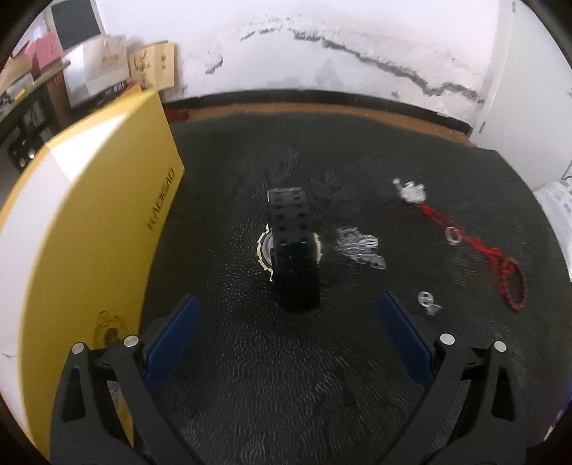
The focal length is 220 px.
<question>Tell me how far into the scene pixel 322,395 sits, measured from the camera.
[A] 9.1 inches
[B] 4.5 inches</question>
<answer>[B] 4.5 inches</answer>
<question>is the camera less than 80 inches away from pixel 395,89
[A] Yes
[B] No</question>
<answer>[A] Yes</answer>
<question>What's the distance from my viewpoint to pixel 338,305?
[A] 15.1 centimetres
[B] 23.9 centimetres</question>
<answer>[A] 15.1 centimetres</answer>
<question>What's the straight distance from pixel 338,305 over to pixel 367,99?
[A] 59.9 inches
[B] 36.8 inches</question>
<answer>[A] 59.9 inches</answer>
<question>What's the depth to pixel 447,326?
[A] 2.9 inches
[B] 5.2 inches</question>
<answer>[B] 5.2 inches</answer>
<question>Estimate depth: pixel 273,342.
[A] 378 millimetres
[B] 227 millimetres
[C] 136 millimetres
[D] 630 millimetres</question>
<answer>[C] 136 millimetres</answer>
